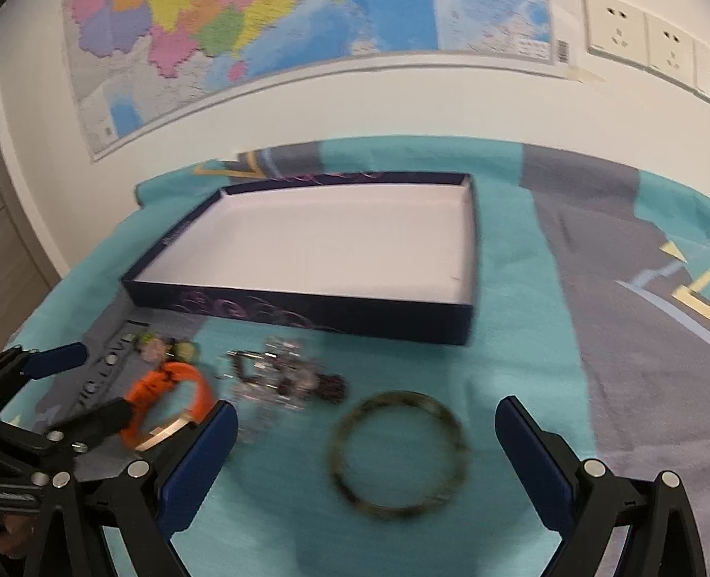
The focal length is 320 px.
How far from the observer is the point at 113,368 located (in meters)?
0.20

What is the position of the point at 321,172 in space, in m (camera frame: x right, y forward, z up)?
(-0.046, 0.410, 0.158)

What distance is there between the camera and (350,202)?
0.32 m

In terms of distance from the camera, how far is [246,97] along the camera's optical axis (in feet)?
1.26

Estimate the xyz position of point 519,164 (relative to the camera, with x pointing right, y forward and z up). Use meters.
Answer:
(0.192, 0.320, 0.151)

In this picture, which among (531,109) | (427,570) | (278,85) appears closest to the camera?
(427,570)

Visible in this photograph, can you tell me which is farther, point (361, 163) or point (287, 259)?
point (361, 163)

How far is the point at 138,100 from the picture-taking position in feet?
1.35

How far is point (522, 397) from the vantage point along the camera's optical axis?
0.14 m

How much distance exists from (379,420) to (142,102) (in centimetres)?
64.2

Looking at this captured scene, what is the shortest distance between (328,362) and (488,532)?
0.406 ft

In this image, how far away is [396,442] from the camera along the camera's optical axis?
134 millimetres

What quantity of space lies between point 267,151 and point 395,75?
0.21m

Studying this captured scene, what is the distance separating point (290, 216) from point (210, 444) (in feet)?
0.88

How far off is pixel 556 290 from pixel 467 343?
0.09 m

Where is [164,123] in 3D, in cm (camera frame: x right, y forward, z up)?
(-34.0, 43.8, 30.4)

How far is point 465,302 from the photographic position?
18.8 cm

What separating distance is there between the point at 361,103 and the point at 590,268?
321 mm

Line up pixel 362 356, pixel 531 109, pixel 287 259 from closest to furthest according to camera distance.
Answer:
1. pixel 362 356
2. pixel 287 259
3. pixel 531 109

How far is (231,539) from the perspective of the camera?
0.340 ft

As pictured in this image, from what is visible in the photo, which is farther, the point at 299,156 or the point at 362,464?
the point at 299,156

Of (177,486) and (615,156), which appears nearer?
(177,486)

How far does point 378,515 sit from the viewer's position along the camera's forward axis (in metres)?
0.11
